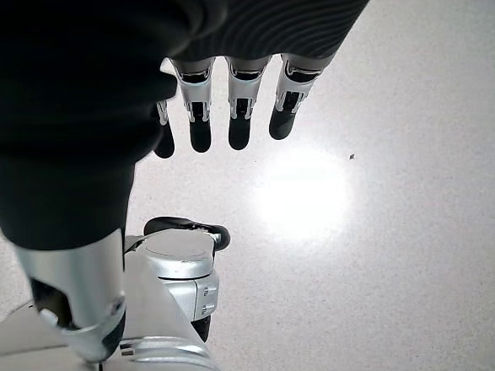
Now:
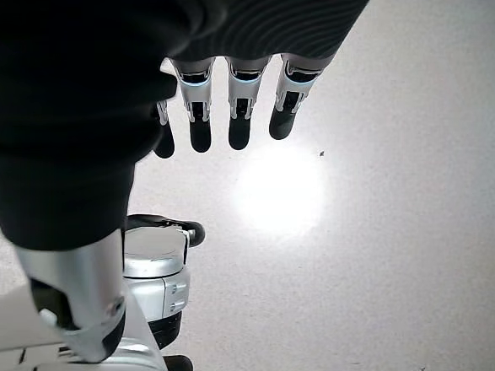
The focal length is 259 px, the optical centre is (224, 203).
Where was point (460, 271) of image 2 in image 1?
out of view
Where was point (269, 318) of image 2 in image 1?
[297, 326]
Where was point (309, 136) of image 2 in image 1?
[338, 138]
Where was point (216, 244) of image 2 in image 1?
[241, 249]
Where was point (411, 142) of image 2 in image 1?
[448, 144]
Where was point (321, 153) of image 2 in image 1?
[351, 156]
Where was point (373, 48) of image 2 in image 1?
[406, 47]
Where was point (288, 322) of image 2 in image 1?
[317, 331]
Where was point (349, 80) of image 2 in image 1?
[380, 80]
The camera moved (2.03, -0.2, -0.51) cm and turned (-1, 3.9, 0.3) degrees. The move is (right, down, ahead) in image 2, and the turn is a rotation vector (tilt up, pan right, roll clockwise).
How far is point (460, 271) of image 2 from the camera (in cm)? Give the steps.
Match in image 1: out of view, so can't triangulate
Estimated depth ≈ 66.4 cm
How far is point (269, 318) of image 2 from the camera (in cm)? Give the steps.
Match in image 1: (297, 326)
Lens distortion: small
With the camera's turn undone = (297, 326) rotated by (1, -3.9, -0.3) degrees = (278, 318)
Parallax in x = 278 − 269 = 9 px, too small to triangulate
Estimated depth ≈ 62.3 cm
